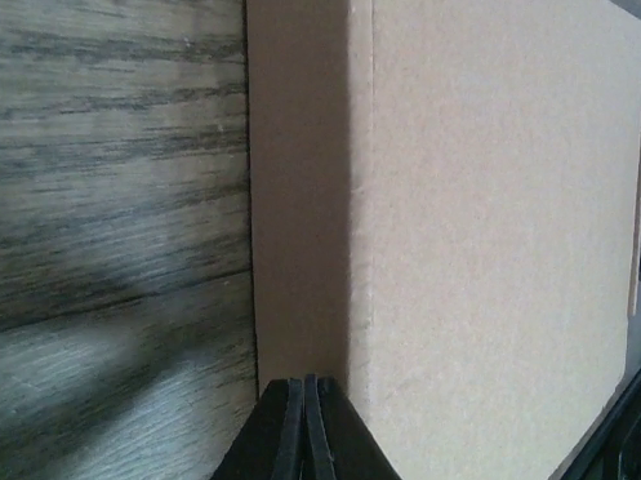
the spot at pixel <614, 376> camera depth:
23 centimeters.
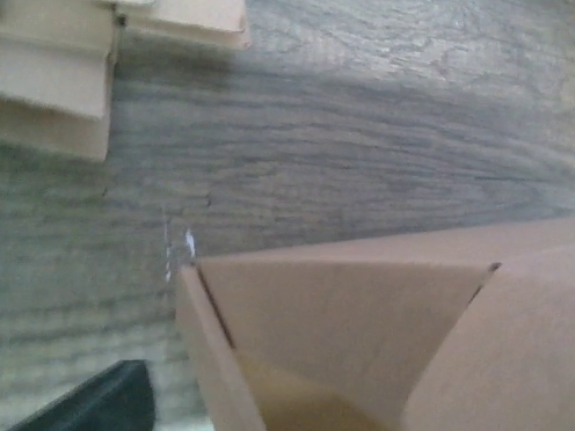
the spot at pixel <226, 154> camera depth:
23 centimeters.
